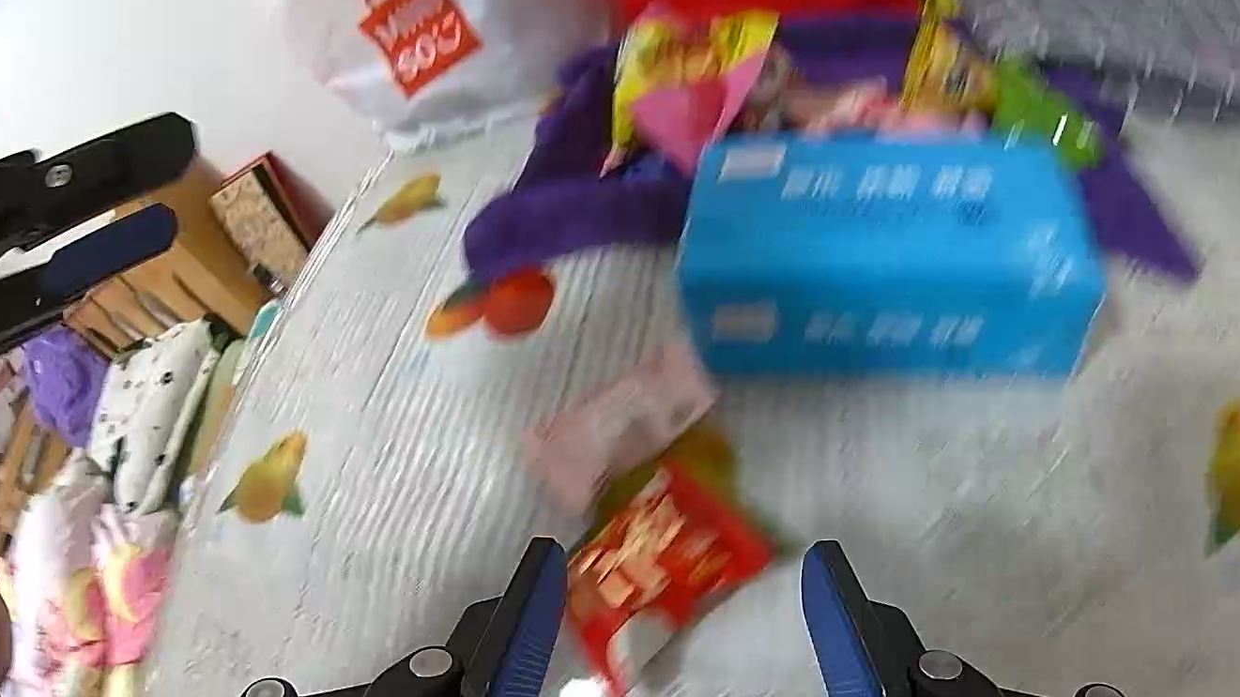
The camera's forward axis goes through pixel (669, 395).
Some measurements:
Estimate where the blue tissue pack is relative to the camera in 3D, returning x, y, z in millimetres with axes x right, y forward, z up. 57, 185, 52
